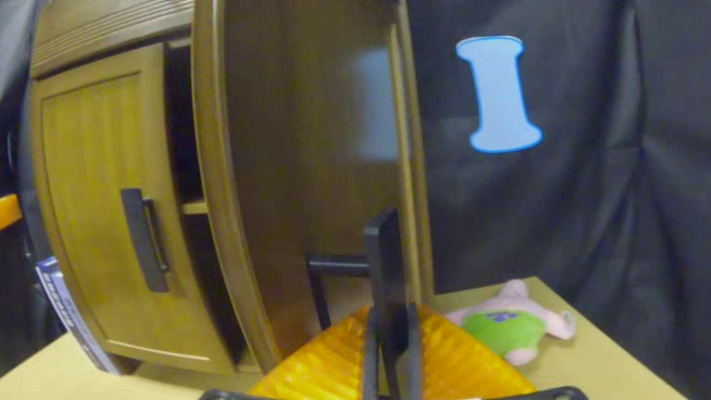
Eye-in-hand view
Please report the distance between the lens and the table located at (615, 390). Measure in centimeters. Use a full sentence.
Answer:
The camera is separated from the table located at (615, 390) by 34.1 cm.
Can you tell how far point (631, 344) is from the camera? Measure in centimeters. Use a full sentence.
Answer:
The estimated depth of point (631, 344) from the camera is 78.8 cm.
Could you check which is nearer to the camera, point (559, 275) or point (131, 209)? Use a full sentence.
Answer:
In this photo, of point (559, 275) and point (131, 209), the one closer to the camera is point (131, 209).
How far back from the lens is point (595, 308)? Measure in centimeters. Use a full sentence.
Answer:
Measured from the camera, point (595, 308) is 87.0 cm away.
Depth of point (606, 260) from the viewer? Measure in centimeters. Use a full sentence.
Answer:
The z-distance from the camera to point (606, 260) is 83.4 cm.
